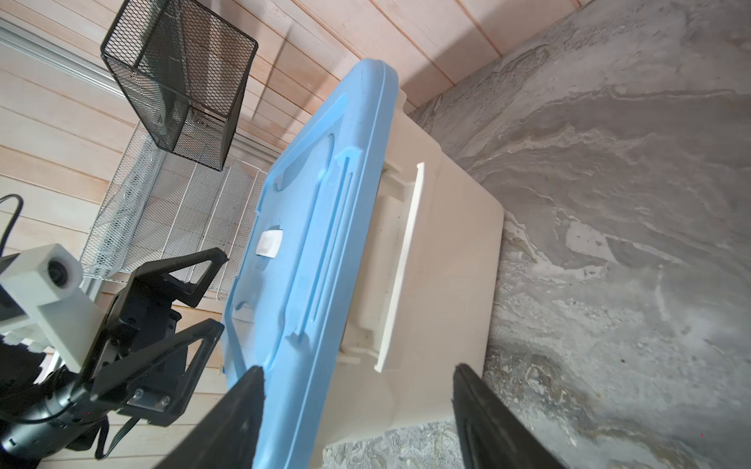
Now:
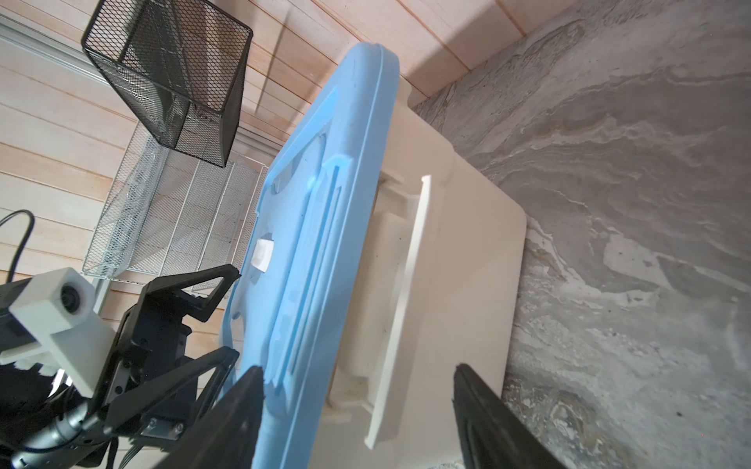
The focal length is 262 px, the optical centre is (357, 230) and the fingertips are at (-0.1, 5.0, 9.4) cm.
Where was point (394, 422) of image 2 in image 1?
[396, 359]
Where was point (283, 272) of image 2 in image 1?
[297, 250]
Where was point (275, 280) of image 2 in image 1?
[287, 259]
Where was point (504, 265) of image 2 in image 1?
[485, 252]
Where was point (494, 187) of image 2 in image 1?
[476, 184]
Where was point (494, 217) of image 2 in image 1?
[476, 209]
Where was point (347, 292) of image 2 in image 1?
[358, 257]
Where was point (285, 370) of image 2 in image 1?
[306, 321]
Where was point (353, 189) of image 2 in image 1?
[362, 174]
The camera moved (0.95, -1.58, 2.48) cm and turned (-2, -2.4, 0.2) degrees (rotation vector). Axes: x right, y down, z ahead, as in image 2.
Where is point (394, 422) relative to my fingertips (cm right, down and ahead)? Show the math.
In image 1: (396, 359)
Lens distortion: small
Without the rotation = (396, 359) rotated by (2, 2.4, -0.2) degrees = (407, 349)
Shift in y = 349 - 422 = -73 px
Pixels from centre = 349 - 230 = 119 px
Depth = (focal length * move down - pixels from centre * move ahead) / shift = (262 * (-1.58) - 119 * 2.48) / (-73) = (-413.96 - 295.12) / (-73) = -709.08 / (-73) = 9.7 cm
Right of the camera ≈ 1.4 cm
Down from the camera ≈ 6.7 cm
From the fingertips = (right, down, depth) - fingertips = (1.4, 6.7, 9.7) - (-0.1, 5.0, 9.4) = (1.5, 1.7, 0.3) cm
Between the fingers? maybe
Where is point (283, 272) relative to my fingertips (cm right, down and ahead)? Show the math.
In image 1: (297, 250)
Lens distortion: small
Without the rotation = (297, 250) rotated by (2, 2.4, -0.2) degrees = (309, 241)
Shift in y = 241 - 272 = -31 px
Pixels from centre = 241 - 230 = 11 px
Depth = (focal length * move down - pixels from centre * move ahead) / shift = (262 * (-1.58) - 11 * 2.48) / (-31) = (-413.96 - 27.28) / (-31) = -441.24 / (-31) = 14.2 cm
Right of the camera = (x - centre x) * depth / focal length = (283 - 357) * 14.2 / 262 = -4.0 cm
Down from the camera = (y - centre y) * depth / focal length = (272 - 230) * 14.2 / 262 = 2.3 cm
From the fingertips = (right, down, depth) - fingertips = (-4.0, 2.3, 14.2) - (-0.1, 5.0, 9.4) = (-3.9, -2.7, 4.8) cm
Between the fingers? no
